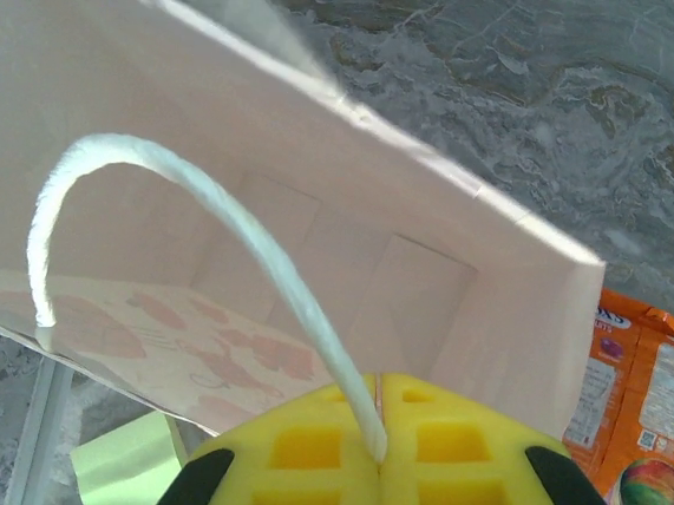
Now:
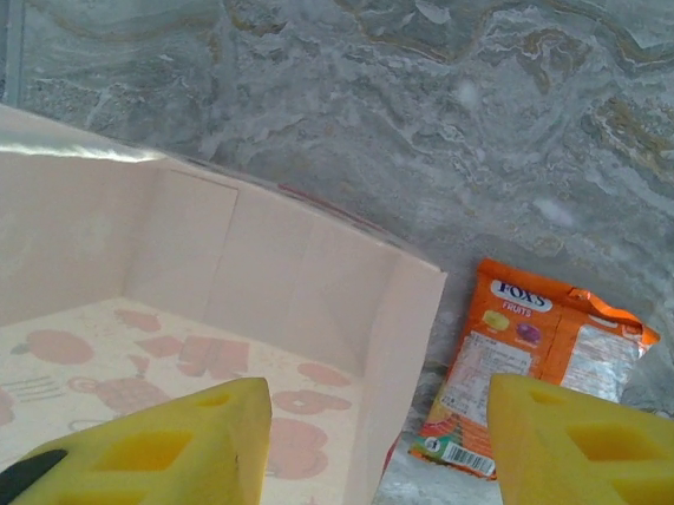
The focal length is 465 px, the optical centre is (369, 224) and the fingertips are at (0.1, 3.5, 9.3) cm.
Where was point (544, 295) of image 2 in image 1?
[622, 314]
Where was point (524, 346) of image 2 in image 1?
[608, 360]
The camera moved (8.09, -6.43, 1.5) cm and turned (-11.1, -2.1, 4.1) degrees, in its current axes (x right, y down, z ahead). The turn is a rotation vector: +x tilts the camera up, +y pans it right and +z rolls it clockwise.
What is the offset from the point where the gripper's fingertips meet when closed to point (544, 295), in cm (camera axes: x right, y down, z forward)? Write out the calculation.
In image 1: (622, 314)
Lens distortion: small
With the camera's turn undone = (622, 314) rotated by (11.1, 2.1, -4.1) degrees = (643, 205)
Parallax in x = 643 - 544 = 99 px
Pixels from centre = 643 - 369 = 274 px
Depth = (focal length × move right - pixels from centre × move ahead) / parallax = (465 × 8.09 - 274 × 1.5) / 99 = (3761.85 - 411) / 99 = 3350.85 / 99 = 33.8 cm
Right of the camera = (x - centre x) × depth / focal length = (544 - 369) × 33.8 / 465 = 12.7 cm
Down from the camera = (y - centre y) × depth / focal length = (295 - 224) × 33.8 / 465 = 5.2 cm
From the fingertips = (right, down, depth) - fingertips = (12.7, 5.2, 33.8) - (0.1, 3.5, 9.3) = (12.6, 1.7, 24.5) cm
Between the fingers? no
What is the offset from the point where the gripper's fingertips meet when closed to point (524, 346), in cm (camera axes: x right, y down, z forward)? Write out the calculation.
In image 1: (608, 360)
Lens distortion: small
With the camera's turn undone = (608, 360) rotated by (11.1, 2.1, -4.1) degrees = (627, 251)
Parallax in x = 627 - 524 = 103 px
Pixels from centre = 627 - 369 = 258 px
Depth = (focal length × move right - pixels from centre × move ahead) / parallax = (465 × 8.09 - 258 × 1.5) / 103 = (3761.85 - 387) / 103 = 3374.85 / 103 = 32.8 cm
Right of the camera = (x - centre x) × depth / focal length = (524 - 369) × 32.8 / 465 = 10.9 cm
Down from the camera = (y - centre y) × depth / focal length = (346 - 224) × 32.8 / 465 = 8.6 cm
From the fingertips = (right, down, depth) - fingertips = (10.9, 8.6, 32.8) - (0.1, 3.5, 9.3) = (10.8, 5.1, 23.5) cm
Between the fingers? no
